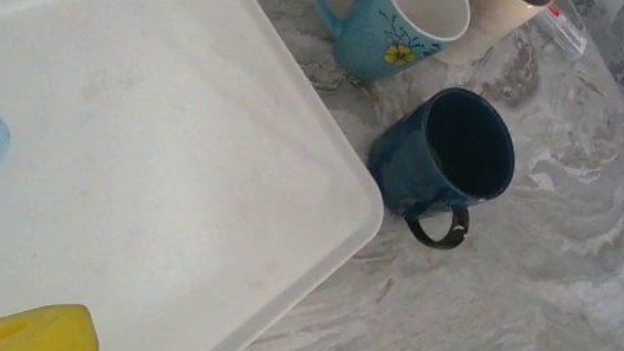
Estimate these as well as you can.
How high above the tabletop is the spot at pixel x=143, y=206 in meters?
0.000
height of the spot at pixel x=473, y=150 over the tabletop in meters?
0.053
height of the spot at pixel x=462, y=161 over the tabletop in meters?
0.040
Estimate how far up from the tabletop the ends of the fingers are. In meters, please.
0.279
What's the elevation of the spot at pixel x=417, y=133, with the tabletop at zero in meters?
0.077
